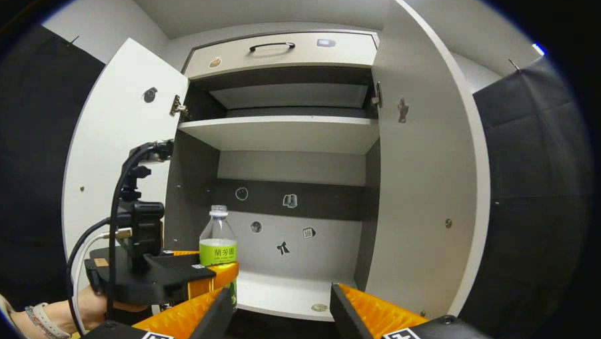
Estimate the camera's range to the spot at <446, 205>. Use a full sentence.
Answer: The camera sees the spot at <446, 205> at a depth of 6.0 in.
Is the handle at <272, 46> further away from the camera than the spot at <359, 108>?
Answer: no
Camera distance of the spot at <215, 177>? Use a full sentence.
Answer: The spot at <215, 177> has a depth from the camera of 25.8 in.
